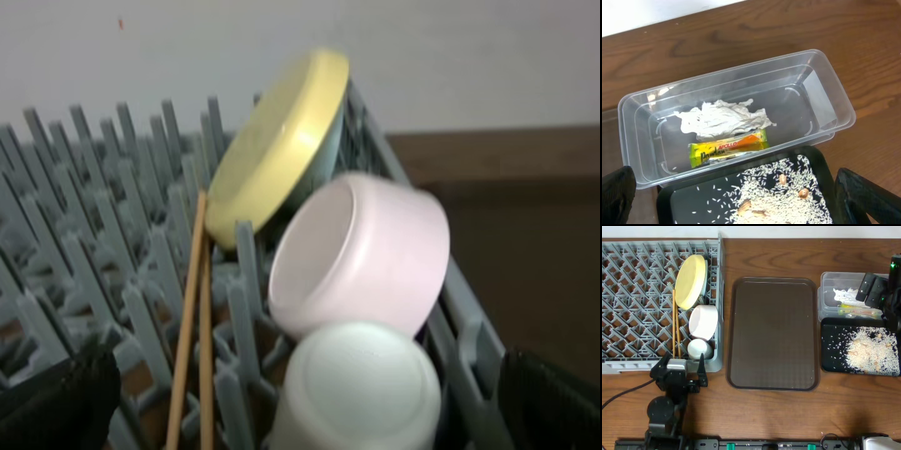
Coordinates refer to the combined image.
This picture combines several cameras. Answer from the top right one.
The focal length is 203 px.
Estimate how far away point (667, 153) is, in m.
0.36
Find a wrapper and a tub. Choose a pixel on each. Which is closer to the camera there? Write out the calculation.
Wrapper: at (729, 147), depth ≈ 34.5 cm
Tub: at (834, 81), depth ≈ 30.8 cm
Depths: 30.8 < 34.5
Closer: tub
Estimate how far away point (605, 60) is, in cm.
42.6
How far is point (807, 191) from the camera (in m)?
0.34
